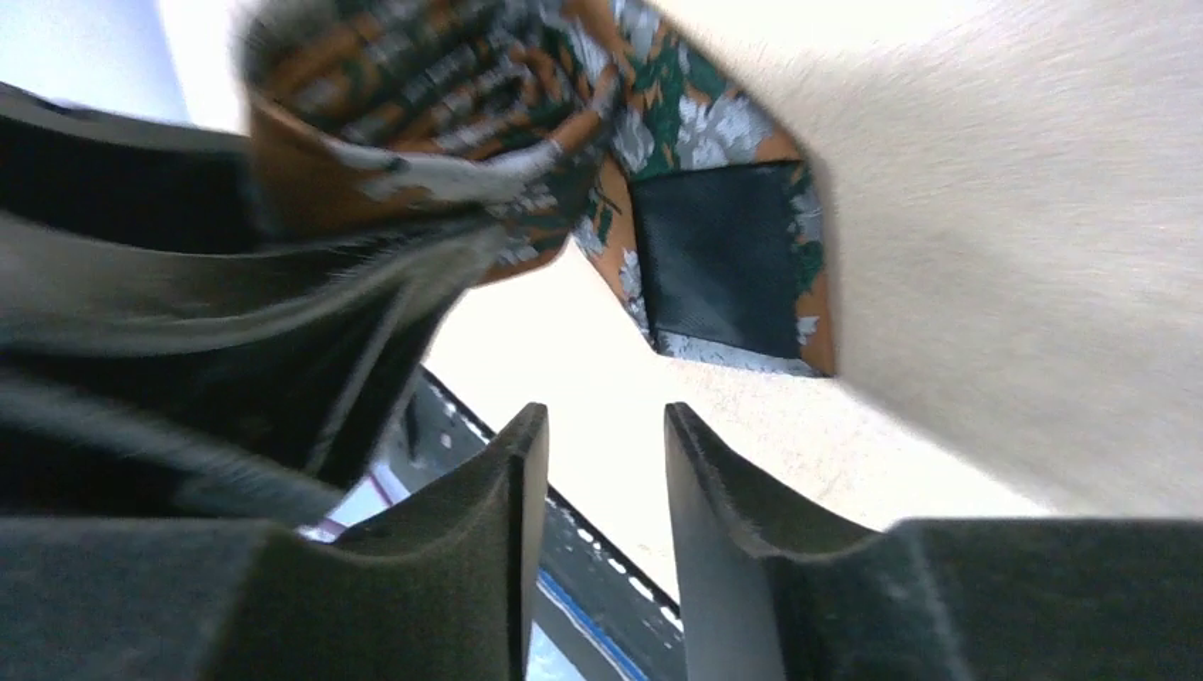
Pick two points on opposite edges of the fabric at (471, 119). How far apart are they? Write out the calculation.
Real span ≈ 12.8 cm
Endpoints: (242, 46), (819, 231)
Apparent span = √((819 - 242)² + (231 - 46)²) = 606 px
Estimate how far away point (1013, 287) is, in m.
0.119
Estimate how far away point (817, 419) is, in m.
0.166
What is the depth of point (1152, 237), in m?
0.101
